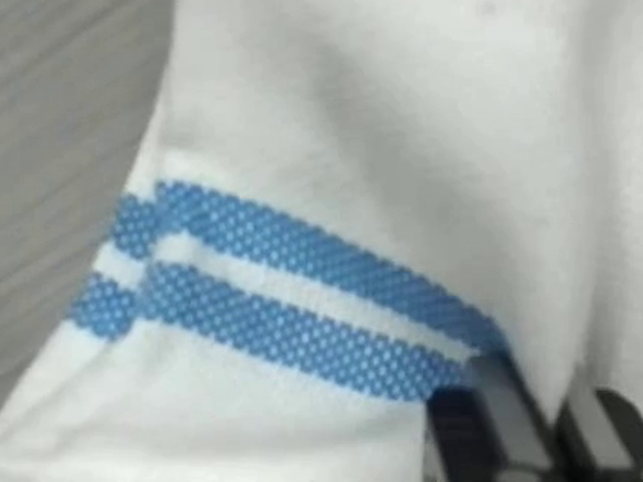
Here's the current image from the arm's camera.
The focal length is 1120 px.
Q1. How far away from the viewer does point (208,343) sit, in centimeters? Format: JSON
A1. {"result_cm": 17.4}

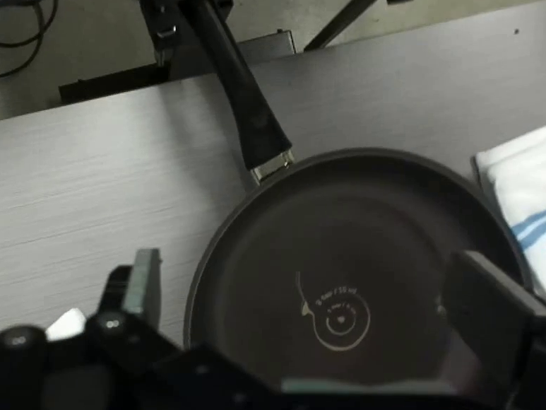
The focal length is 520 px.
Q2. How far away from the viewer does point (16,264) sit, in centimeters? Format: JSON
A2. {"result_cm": 44.4}

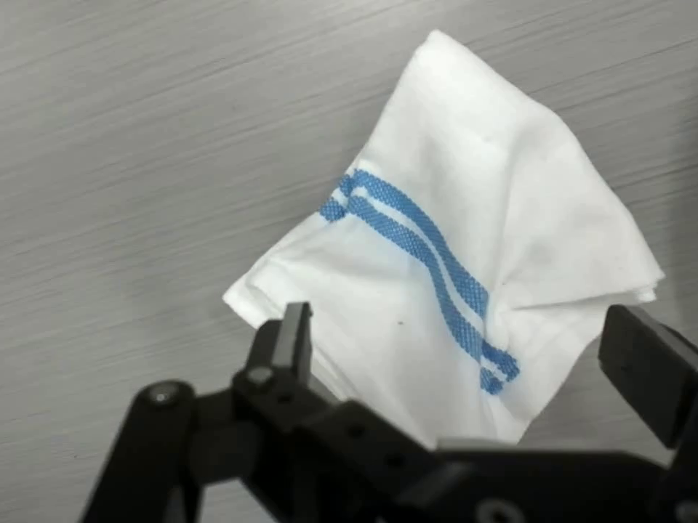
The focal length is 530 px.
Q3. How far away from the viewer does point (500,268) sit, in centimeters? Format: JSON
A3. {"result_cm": 23.4}

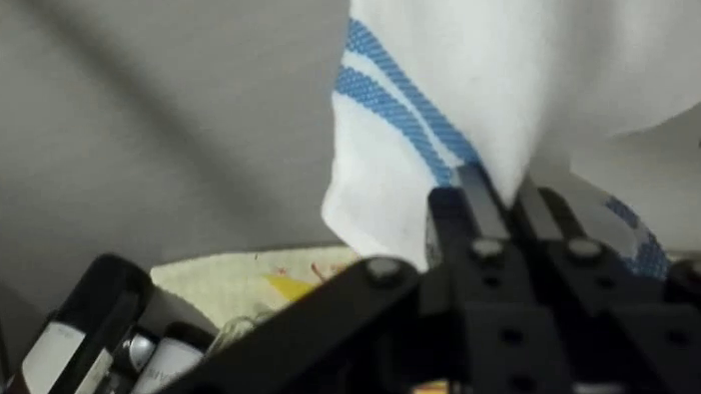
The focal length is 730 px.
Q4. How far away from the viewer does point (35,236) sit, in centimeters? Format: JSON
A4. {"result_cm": 86.4}

